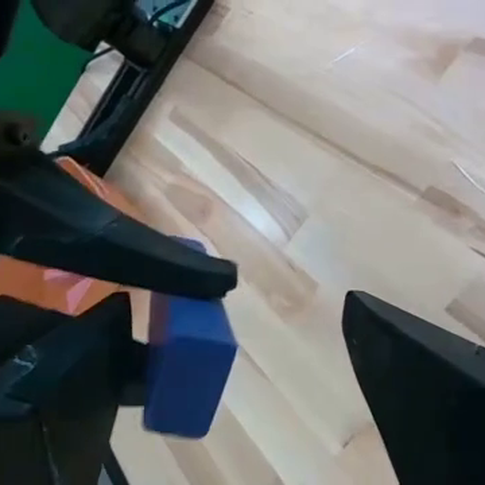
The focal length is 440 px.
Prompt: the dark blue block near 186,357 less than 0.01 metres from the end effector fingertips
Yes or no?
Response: no

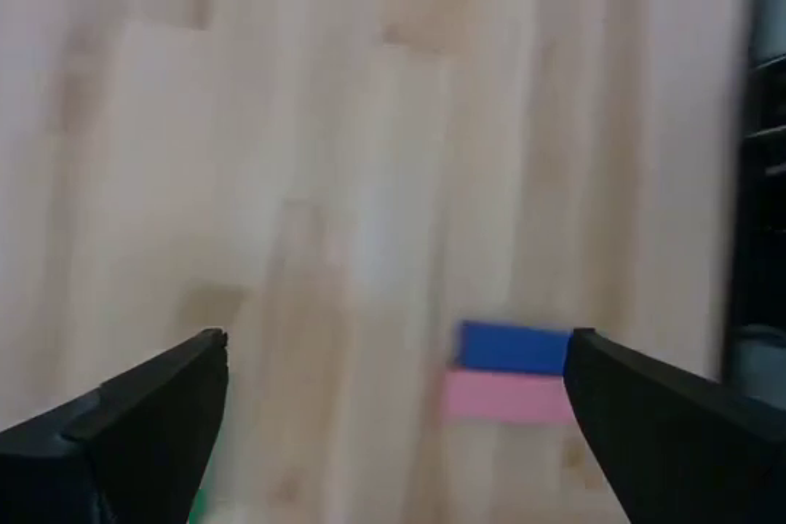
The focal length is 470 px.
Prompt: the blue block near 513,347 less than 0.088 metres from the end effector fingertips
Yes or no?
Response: no

